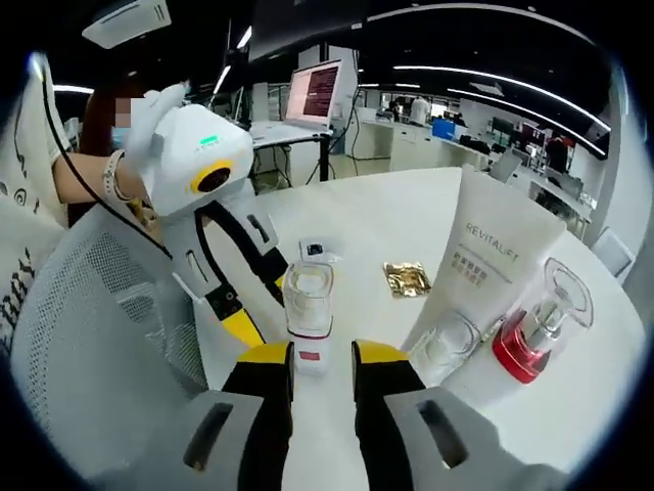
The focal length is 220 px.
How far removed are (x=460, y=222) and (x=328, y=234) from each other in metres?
0.28

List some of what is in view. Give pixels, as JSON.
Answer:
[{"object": "red collar", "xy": [519, 357]}]

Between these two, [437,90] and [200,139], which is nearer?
[200,139]

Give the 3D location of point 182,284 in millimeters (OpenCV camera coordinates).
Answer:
(-102, 28, 130)

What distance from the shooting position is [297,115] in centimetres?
67.8

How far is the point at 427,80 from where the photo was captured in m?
3.67

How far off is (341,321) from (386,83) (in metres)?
5.89

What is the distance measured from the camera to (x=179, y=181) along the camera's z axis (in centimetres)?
9.0

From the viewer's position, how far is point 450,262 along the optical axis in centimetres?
10.4

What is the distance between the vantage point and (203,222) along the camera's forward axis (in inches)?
6.86

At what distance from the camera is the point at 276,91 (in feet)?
14.48

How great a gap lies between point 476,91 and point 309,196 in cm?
583.2

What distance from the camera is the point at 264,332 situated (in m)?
0.22

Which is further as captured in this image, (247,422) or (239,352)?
(239,352)

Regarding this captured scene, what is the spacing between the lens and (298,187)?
55.2 cm

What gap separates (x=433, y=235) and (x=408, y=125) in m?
3.55

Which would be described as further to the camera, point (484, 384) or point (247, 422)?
point (484, 384)

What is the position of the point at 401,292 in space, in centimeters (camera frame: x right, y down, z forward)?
(10.1, 6.0, 26.5)
